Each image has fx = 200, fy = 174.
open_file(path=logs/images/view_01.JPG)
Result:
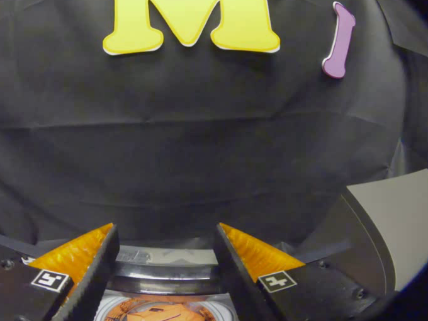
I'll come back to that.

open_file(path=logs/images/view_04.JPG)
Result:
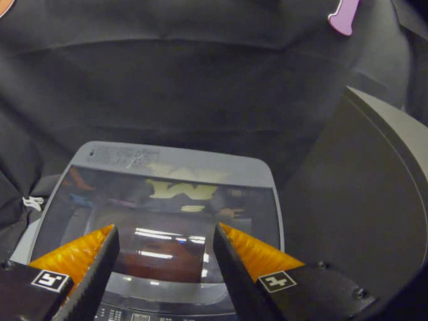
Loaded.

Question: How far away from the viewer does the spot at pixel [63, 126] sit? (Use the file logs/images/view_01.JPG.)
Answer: I'd say 37.1cm.

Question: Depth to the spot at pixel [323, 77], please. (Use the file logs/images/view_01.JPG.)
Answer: Somewhere near 45.2cm.

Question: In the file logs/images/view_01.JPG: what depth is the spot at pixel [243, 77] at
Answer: Close to 40.6cm.

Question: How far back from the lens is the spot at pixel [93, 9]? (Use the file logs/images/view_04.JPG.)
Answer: Roughly 27.5cm from the viewpoint.

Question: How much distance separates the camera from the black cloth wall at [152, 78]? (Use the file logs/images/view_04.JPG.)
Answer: About 48.0cm from the camera.

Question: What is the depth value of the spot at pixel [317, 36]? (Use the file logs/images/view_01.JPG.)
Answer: Approximately 36.6cm.

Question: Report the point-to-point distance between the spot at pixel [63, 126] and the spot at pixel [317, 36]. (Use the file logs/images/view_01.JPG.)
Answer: roughly 69.0cm

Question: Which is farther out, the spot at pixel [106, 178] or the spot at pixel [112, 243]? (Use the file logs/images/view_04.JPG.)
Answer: The spot at pixel [106, 178] sits farther back.

